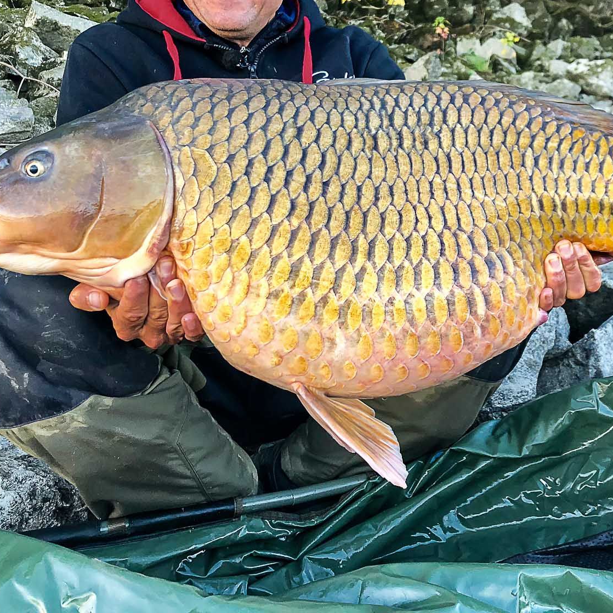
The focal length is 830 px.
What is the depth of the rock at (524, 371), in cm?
184.5
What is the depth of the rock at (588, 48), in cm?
603.5
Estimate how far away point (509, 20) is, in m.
6.34
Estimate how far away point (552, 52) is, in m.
5.79
